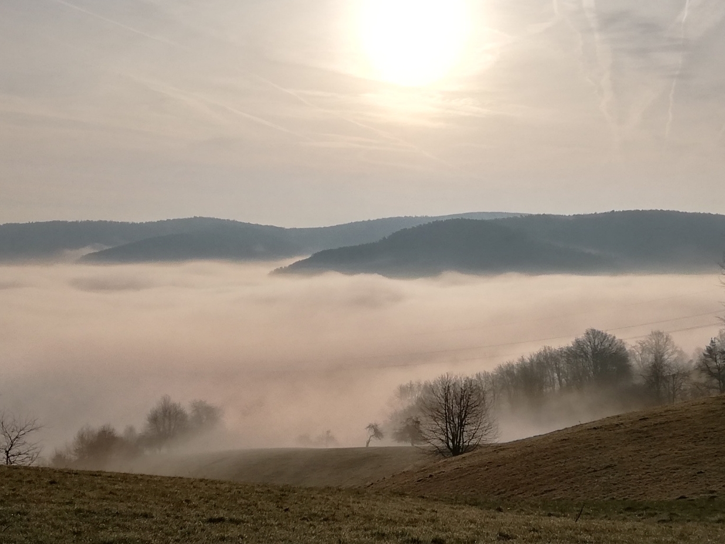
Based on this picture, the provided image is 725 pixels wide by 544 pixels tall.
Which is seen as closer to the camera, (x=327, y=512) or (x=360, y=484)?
(x=327, y=512)

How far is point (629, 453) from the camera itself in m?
39.1

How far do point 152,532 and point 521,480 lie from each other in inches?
963

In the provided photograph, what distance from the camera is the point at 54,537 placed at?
1790 centimetres

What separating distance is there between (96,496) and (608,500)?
2168 centimetres

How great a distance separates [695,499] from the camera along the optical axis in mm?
28545

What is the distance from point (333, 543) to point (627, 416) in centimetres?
4042

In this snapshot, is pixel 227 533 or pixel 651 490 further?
pixel 651 490

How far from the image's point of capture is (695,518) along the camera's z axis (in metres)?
25.1

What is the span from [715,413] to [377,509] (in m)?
31.5

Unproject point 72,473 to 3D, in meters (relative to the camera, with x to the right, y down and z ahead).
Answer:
(-11.64, 8.15, 28.09)

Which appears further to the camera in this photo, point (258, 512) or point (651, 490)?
point (651, 490)

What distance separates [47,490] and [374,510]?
1116cm

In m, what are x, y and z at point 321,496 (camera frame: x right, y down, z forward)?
(-1.63, 9.14, 27.54)

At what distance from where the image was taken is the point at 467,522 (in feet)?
72.5

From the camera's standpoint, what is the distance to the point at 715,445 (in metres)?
37.4

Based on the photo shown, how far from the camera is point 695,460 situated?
35172 millimetres

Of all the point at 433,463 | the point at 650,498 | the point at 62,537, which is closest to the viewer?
the point at 62,537

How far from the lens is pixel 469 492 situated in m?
37.2

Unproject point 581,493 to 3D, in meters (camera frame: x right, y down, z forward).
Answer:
(10.93, 11.01, 32.75)

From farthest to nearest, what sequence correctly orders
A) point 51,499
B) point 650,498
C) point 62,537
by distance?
point 650,498 → point 51,499 → point 62,537

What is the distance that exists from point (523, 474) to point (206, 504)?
22073mm

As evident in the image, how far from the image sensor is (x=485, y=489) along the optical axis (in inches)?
1471
